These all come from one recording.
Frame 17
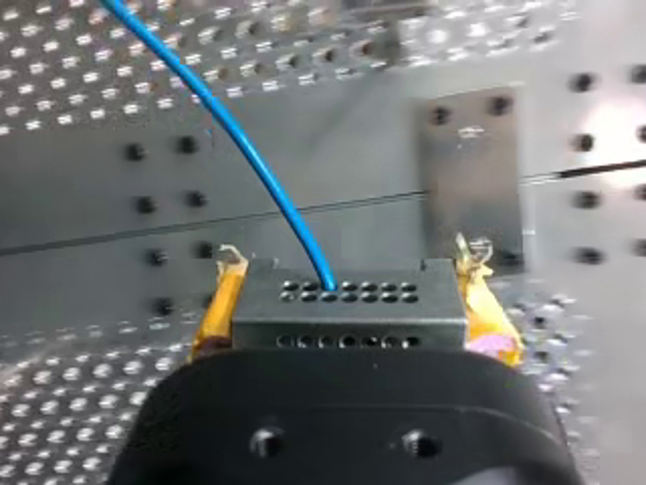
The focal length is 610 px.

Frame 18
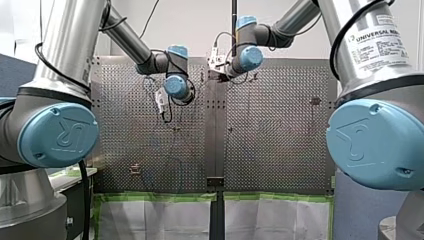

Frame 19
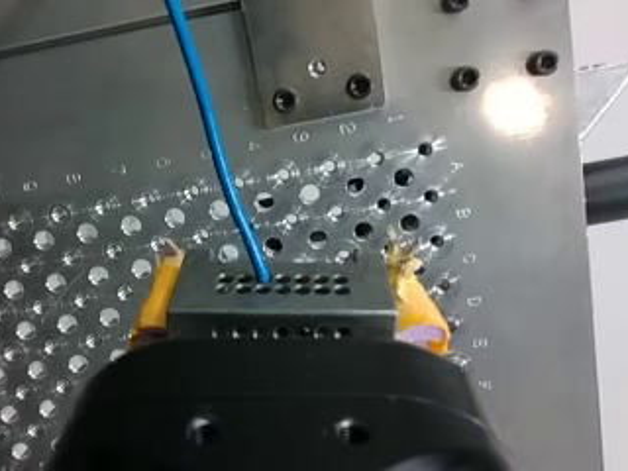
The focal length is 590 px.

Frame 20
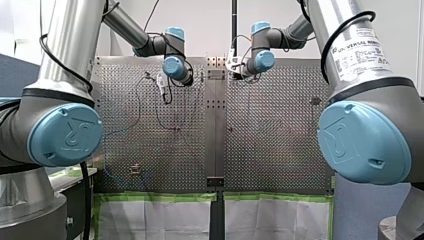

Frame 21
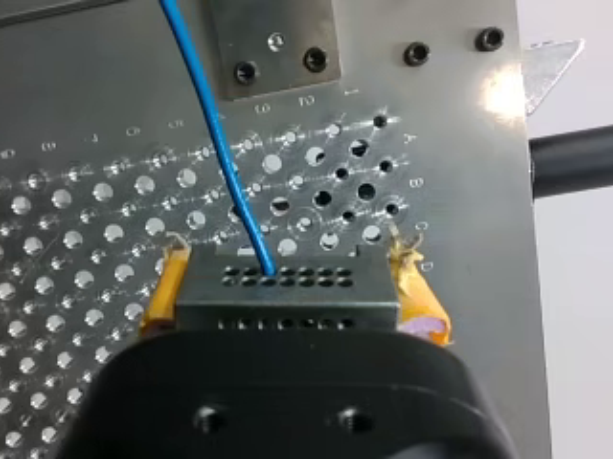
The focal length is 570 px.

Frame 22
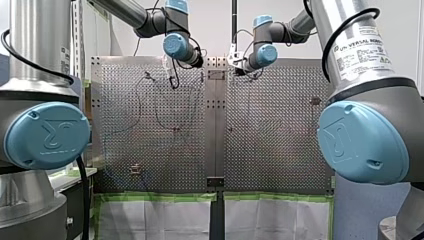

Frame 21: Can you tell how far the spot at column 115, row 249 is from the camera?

Around 29.1 centimeters

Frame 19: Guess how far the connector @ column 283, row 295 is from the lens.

Around 11.2 centimeters

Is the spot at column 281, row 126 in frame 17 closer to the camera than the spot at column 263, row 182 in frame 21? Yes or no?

No

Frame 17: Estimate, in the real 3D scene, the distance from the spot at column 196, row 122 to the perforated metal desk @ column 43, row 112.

Around 9.8 centimeters

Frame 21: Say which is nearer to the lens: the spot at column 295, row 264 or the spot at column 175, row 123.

The spot at column 295, row 264

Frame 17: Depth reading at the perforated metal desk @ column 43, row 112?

Around 38.7 centimeters

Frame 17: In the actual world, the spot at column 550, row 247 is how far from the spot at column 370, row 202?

Around 10.7 centimeters

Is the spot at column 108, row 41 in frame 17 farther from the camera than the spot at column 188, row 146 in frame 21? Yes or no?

Yes

